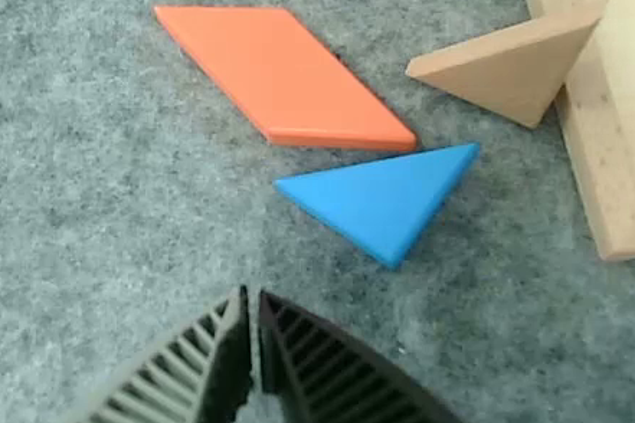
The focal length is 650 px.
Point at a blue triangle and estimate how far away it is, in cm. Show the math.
Location: (380, 203)
Opposite edges: (376, 162), (396, 266)
Size in the image = sqrt((396 - 376)**2 + (266 - 162)**2) = 106 px
Physical size ~ 2.4 cm
Depth = focal length * physical size / size in the image = 650 * 2.4 / 106 = 14.7 cm
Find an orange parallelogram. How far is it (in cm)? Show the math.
Location: (291, 87)
Opposite edges: (248, 116), (319, 43)
Size in the image = sqrt((319 - 248)**2 + (116 - 43)**2) = 102 px
Physical size ~ 2.6 cm
Depth = focal length * physical size / size in the image = 650 * 2.6 / 102 = 16.6 cm
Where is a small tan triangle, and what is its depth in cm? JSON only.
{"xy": [509, 72], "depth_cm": 14.6}
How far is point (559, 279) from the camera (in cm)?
14.9
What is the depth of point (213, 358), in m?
0.104
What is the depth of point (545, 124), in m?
0.159
